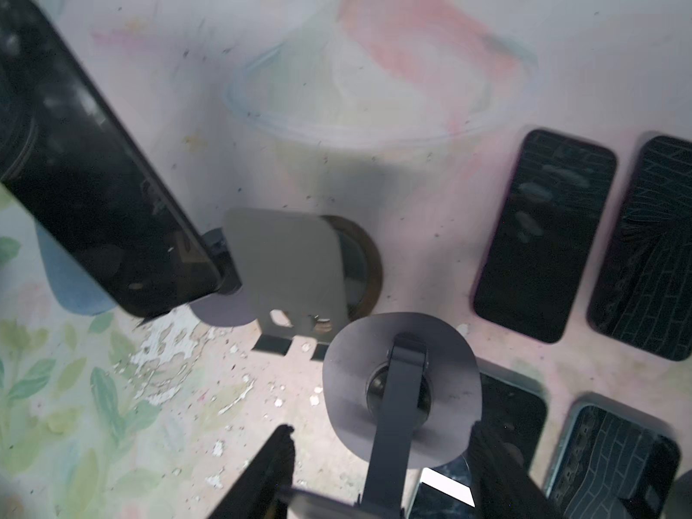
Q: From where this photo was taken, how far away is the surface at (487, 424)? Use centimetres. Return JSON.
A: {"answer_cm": 20.5}
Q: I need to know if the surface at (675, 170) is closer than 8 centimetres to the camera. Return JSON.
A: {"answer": false}
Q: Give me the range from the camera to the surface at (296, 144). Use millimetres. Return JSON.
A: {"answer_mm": 273}
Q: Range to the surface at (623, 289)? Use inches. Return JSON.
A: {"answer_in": 7.6}
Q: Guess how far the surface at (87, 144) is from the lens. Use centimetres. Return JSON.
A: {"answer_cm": 15.2}
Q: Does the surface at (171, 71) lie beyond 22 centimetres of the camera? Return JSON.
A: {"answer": true}
